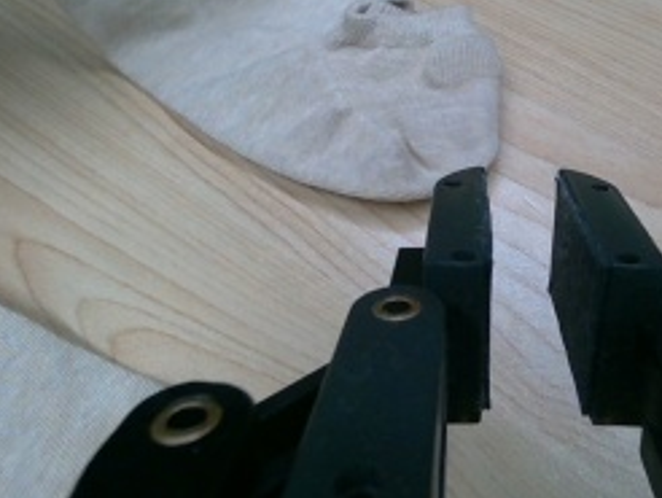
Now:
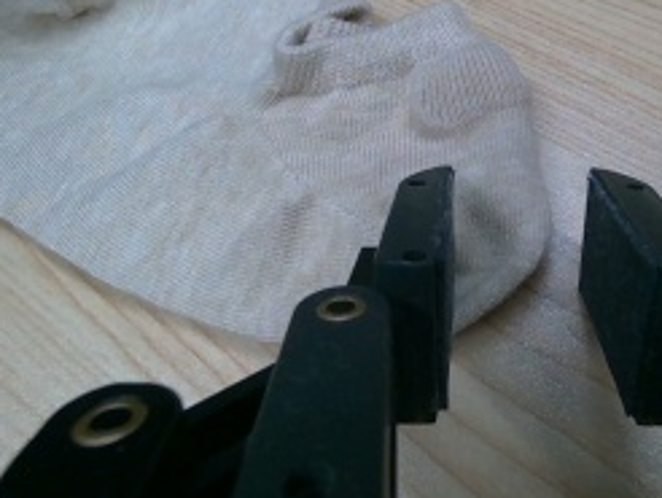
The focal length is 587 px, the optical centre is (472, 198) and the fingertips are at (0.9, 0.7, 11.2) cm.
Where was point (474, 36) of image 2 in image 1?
[475, 29]
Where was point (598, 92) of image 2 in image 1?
[546, 65]
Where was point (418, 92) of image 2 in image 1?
[432, 58]
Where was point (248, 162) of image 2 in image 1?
[315, 81]
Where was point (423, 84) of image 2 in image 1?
[436, 53]
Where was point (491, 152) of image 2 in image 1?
[470, 101]
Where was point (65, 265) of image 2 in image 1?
[187, 122]
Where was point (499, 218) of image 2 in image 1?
[468, 140]
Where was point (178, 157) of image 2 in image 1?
[271, 69]
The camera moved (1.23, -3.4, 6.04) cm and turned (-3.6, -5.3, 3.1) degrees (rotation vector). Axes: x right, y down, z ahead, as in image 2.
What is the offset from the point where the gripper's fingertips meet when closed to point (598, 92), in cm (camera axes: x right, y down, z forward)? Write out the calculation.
Same point in image 1: (546, 65)
Lens distortion: small
With the camera's turn undone = (546, 65) rotated by (3.6, 5.3, -3.1) degrees = (595, 18)
Disparity in y = 18 − 92 = -74 px
Pixels from centre = 18 − 198 = -180 px
Depth = (focal length × move down − pixels from centre × move ahead) / disparity = (587 × (-3.4) − (-180) × 6.04) / (-74) = (-1995.8 − (-1087.2)) / (-74) = -908.6 / (-74) = 12.3 cm
Right of the camera = (x − centre x) × depth / focal length = (598 − 472) × 12.3 / 587 = 2.6 cm
Down from the camera = (y − centre y) × depth / focal length = (92 − 198) × 12.3 / 587 = -2.2 cm
Offset = (right, down, depth) − fingertips = (2.6, -2.2, 12.3) − (0.9, 0.7, 11.2) = (1.7, -2.9, 1.1) cm
Would the fingertips close on that exact spot? no
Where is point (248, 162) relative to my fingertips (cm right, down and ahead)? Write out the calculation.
Same point in image 1: (315, 81)
Lens distortion: small
With the camera's turn undone = (315, 81) rotated by (3.6, 5.3, -3.1) degrees = (363, 52)
Disparity in x = 363 − 248 = 115 px
Pixels from centre = 363 − 472 = -109 px
Depth = (focal length × move right − pixels from centre × move ahead) / disparity = (587 × 1.23 − (-109) × 6.04) / 115 = (722.01 − (-658.36)) / 115 = 1380.37 / 115 = 12.0 cm
Right of the camera = (x − centre x) × depth / focal length = (248 − 472) × 12.0 / 587 = -4.6 cm
Down from the camera = (y − centre y) × depth / focal length = (162 − 198) × 12.0 / 587 = -0.7 cm
Offset = (right, down, depth) − fingertips = (-4.6, -0.7, 12.0) − (0.9, 0.7, 11.2) = (-5.5, -1.4, 0.8) cm
Would the fingertips close on that exact spot? no
